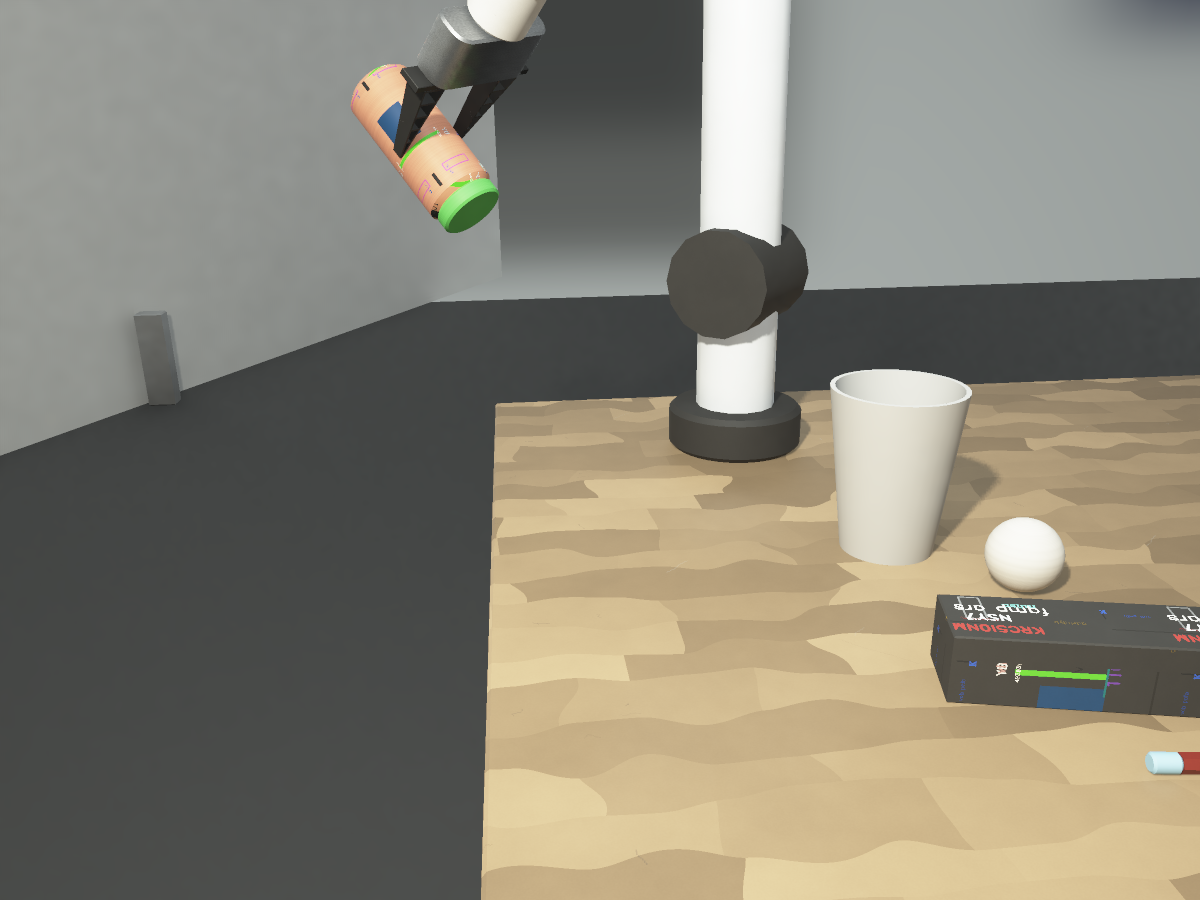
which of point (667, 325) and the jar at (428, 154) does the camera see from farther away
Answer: point (667, 325)
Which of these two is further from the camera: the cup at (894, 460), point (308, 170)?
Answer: point (308, 170)
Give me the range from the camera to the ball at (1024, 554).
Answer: 21.4 inches
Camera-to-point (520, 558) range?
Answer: 24.3 inches
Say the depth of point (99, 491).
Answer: 99.0 inches
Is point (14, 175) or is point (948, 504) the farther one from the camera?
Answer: point (14, 175)
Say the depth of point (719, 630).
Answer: 20.8 inches
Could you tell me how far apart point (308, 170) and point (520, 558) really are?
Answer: 143.1 inches
